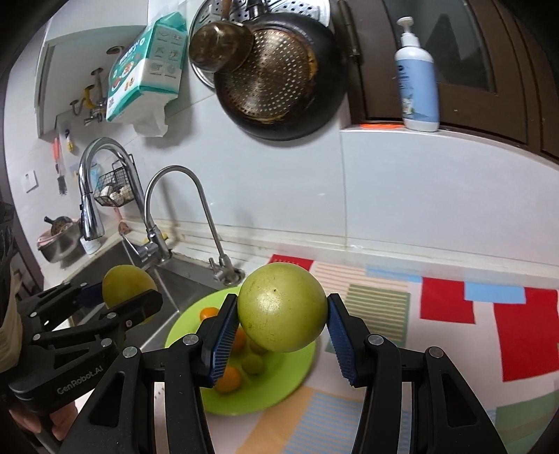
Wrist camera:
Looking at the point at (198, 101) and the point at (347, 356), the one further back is the point at (198, 101).
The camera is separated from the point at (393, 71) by 23.4 cm.
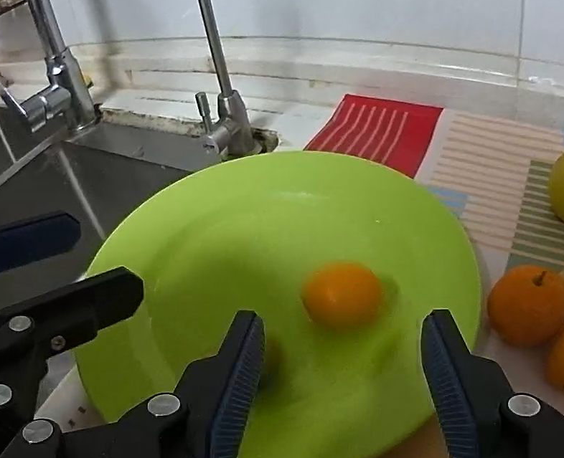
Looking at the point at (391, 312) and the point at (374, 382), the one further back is the point at (391, 312).
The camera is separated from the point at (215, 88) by 46.0 cm.
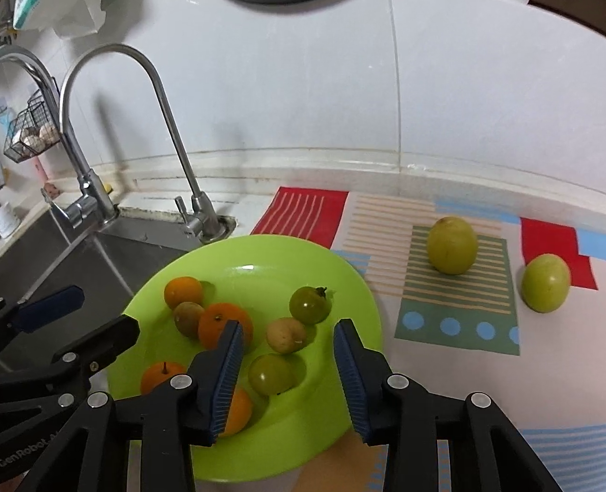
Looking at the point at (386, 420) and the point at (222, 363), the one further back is the point at (222, 363).
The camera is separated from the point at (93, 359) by 9.6 cm.
